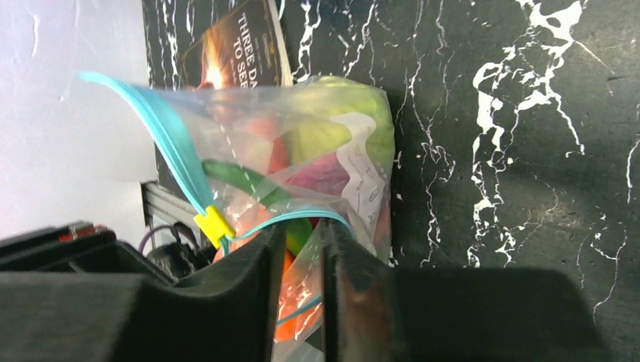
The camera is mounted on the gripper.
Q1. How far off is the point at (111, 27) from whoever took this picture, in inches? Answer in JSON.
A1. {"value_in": 22.0}

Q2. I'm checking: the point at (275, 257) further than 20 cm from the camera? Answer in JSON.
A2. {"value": false}

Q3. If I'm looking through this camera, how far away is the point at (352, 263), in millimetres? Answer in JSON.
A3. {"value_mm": 89}

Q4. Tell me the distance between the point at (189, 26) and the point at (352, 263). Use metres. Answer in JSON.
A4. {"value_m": 0.505}

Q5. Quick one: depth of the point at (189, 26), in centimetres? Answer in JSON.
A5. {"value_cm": 47.7}

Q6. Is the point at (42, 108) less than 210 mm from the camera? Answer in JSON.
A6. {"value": false}

